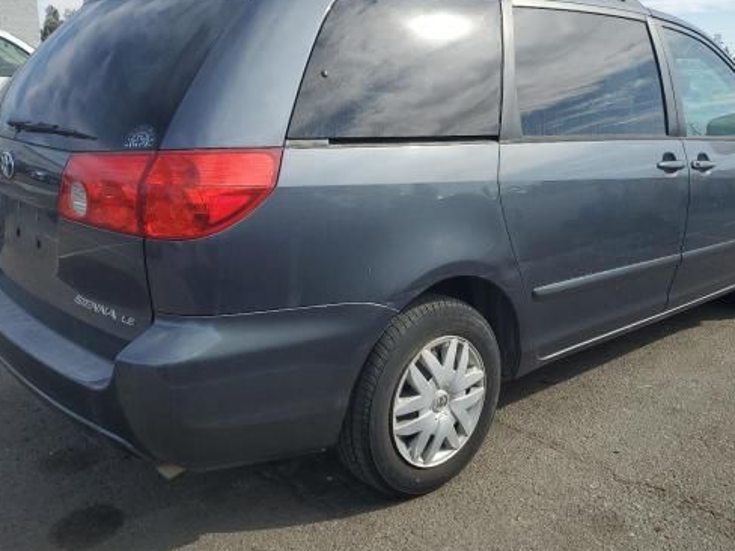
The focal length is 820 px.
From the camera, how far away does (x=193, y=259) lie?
2.30 meters

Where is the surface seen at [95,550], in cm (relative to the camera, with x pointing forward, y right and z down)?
(269, -88, 89)

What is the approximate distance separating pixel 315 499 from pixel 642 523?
1.14 metres

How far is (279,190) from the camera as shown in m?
2.38

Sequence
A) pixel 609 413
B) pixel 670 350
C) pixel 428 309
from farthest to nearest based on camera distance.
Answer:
pixel 670 350
pixel 609 413
pixel 428 309

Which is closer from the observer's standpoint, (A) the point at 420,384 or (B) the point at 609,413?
(A) the point at 420,384

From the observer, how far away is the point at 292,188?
7.88ft

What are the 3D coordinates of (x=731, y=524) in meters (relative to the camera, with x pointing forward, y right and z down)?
(2.79, 1.24, 0.85)

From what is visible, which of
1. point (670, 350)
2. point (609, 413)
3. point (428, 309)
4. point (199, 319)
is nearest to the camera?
point (199, 319)

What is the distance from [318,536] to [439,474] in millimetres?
496

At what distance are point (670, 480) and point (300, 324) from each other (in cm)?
161

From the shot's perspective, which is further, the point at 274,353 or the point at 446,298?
the point at 446,298

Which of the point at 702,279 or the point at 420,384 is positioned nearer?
the point at 420,384

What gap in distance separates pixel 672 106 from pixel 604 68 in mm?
551

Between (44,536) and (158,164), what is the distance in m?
1.35

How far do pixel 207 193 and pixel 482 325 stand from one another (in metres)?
1.19

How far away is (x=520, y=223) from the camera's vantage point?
302 centimetres

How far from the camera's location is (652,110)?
381 cm

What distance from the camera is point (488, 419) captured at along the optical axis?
3.11 m

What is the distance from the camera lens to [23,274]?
2.95 meters

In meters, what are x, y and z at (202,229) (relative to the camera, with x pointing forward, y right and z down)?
(2.30, -0.46, -0.13)

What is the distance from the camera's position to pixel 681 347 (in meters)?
4.50

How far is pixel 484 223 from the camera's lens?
288cm
